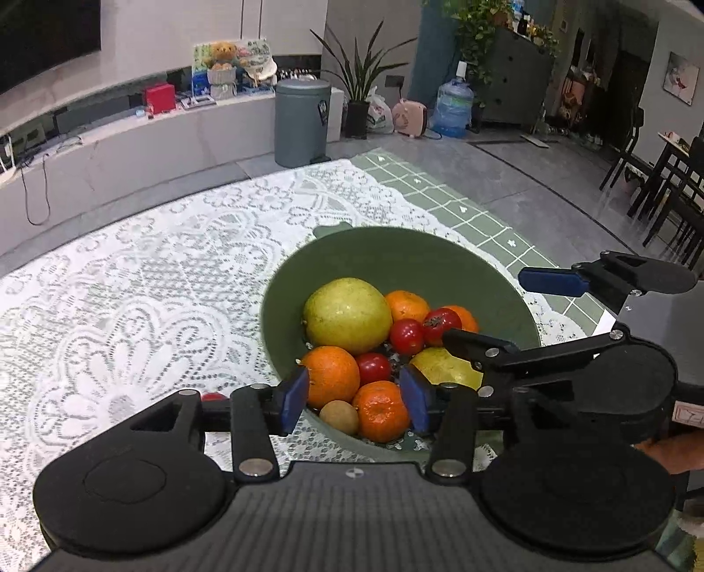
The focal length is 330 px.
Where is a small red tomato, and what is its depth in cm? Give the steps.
Location: (441, 320)
Opposite edges: (424, 338), (455, 312)
Apparent size = sqrt((455 - 424)^2 + (338 - 312)^2) = 40 px
Physical size: about 3.0 cm
Depth = focal length * physical size / apparent size = 330 * 3.0 / 40 = 24.8 cm
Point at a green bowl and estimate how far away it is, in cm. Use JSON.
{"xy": [431, 267], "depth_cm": 29.1}
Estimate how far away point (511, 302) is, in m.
0.245
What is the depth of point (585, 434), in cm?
6.0
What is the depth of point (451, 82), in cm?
189.7
